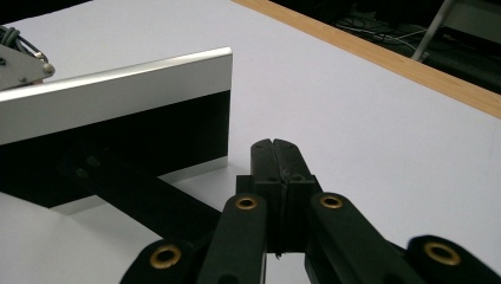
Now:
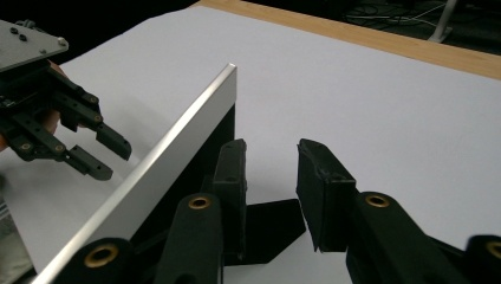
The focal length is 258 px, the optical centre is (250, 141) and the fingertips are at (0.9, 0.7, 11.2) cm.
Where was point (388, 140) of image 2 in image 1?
[366, 150]
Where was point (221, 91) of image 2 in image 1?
[204, 66]
